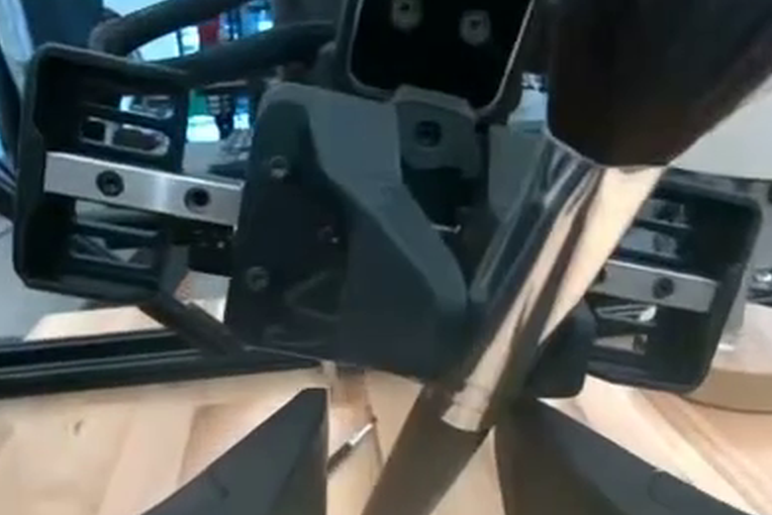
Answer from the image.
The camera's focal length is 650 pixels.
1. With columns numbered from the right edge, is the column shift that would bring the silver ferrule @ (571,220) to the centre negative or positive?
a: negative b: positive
b
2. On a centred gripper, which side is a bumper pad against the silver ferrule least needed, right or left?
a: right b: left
b
